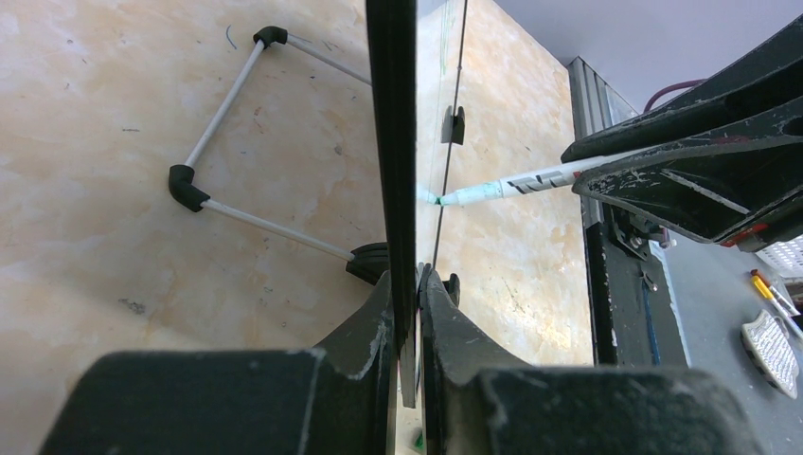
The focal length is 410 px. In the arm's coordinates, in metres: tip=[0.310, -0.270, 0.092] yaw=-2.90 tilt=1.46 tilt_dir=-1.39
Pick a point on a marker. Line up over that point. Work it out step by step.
Marker: at (559, 175)
Spot straight below the gripper: (326, 342)
Offset right in the image ~ 0.062 m
Offset up in the image ~ 0.056 m
Image right, in the arm's axes = (cos(yaw), sin(yaw)) = (cos(-2.90), sin(-2.90)) = (-0.971, -0.239)
Image up, in the arm's axes = (-sin(yaw), cos(yaw)) = (0.239, -0.971)
Move = offset right * image right + offset up * image up = 0.062 * (-0.971, -0.239) + 0.056 * (0.239, -0.971) = (-0.047, -0.069) m
Target = tip + move = (0.310, -0.270) + (-0.047, -0.069) = (0.263, -0.339) m
Length of the move = sqrt((-0.047)**2 + (-0.069)**2) = 0.083 m
Already lined up (within 0.02 m)? 0.083 >= 0.02, so no
